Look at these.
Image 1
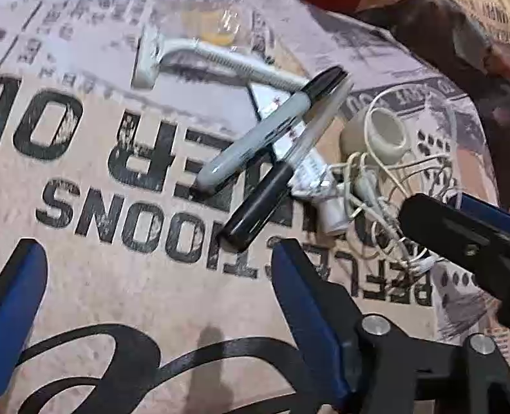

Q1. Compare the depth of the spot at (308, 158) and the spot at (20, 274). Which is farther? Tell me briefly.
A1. That's the spot at (308, 158).

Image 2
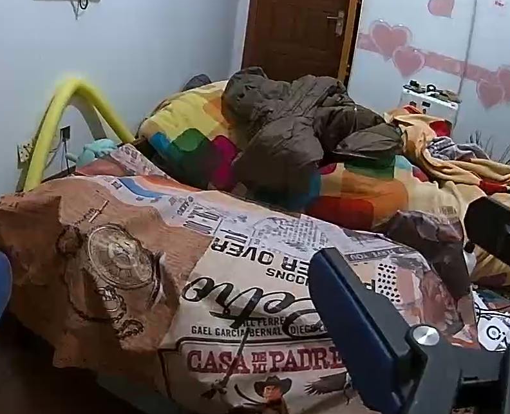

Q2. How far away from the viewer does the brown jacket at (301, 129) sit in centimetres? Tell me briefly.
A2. Depth: 93.8 cm.

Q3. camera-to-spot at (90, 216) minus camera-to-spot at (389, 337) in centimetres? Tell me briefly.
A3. The spot at (90, 216) is 58.4 cm farther back.

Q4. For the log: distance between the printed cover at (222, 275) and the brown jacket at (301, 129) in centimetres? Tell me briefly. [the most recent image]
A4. Close to 43.0 cm.

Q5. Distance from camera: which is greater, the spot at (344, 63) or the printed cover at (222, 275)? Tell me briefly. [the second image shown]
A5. The spot at (344, 63), by depth.

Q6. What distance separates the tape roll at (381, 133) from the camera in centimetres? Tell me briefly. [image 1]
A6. Roughly 22.4 cm.

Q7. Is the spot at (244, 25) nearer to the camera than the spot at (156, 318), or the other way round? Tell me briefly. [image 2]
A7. The spot at (156, 318) is in front.

